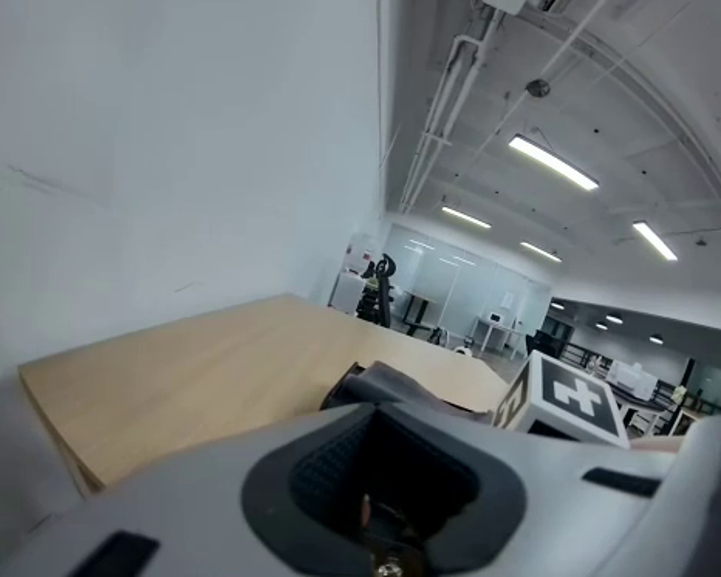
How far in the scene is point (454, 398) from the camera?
0.531 metres

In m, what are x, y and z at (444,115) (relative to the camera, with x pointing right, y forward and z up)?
(0.826, 1.945, 1.747)

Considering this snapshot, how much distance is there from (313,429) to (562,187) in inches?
175.89

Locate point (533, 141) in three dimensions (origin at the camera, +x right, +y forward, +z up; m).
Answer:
(1.659, 1.723, 1.448)

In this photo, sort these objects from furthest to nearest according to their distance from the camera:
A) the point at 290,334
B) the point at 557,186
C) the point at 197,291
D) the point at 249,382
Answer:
the point at 557,186, the point at 290,334, the point at 197,291, the point at 249,382

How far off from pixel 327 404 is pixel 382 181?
9.984 ft

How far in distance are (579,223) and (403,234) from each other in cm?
343.3

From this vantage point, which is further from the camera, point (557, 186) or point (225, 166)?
point (557, 186)

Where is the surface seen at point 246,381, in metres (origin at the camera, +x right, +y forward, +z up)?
(-0.191, 0.356, -0.155)

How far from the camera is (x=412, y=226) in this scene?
4371mm

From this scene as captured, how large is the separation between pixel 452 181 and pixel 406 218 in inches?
47.32

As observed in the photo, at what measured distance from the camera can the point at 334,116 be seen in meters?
0.861

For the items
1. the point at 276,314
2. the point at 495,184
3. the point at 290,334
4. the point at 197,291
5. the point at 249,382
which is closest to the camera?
the point at 249,382

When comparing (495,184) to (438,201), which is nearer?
(495,184)

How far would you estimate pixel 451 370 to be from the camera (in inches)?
29.03

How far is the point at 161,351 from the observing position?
33.0cm

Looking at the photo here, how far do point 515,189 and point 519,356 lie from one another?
3.280 meters

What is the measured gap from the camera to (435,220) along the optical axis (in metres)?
4.297

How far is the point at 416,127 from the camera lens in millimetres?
2682

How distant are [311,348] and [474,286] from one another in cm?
434.4

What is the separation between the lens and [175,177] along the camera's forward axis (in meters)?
0.338

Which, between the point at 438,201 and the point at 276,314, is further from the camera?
the point at 438,201

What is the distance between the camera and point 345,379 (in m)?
0.313
